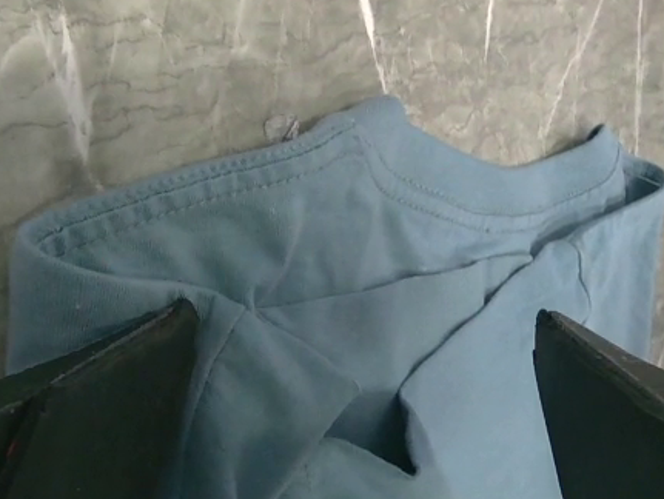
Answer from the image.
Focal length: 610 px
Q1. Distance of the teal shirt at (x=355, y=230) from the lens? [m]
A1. 0.191 metres

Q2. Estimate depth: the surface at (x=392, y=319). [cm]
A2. 20.1 centimetres

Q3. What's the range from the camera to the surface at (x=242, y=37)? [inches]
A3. 6.6 inches

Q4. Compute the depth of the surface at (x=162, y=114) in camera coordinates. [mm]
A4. 154 millimetres

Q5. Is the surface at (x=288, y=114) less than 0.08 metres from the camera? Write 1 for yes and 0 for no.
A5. 0

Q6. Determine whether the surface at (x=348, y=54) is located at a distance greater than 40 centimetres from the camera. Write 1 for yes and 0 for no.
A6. 0

